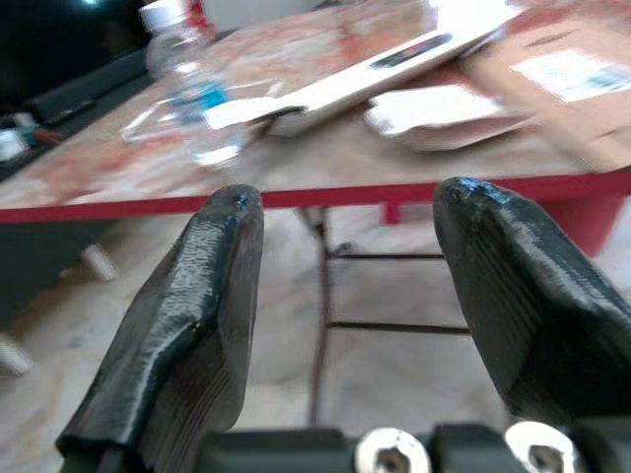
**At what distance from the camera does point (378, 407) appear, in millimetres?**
Approximately 885 mm.

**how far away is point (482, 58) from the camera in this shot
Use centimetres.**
It's about 39.0 cm away.

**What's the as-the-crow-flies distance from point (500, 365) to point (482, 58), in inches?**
Close to 15.7 in.

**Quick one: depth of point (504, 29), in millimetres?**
I'd say 386 mm.

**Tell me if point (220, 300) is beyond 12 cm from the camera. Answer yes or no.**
No

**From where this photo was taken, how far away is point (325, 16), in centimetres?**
Roughly 89.6 cm from the viewpoint.

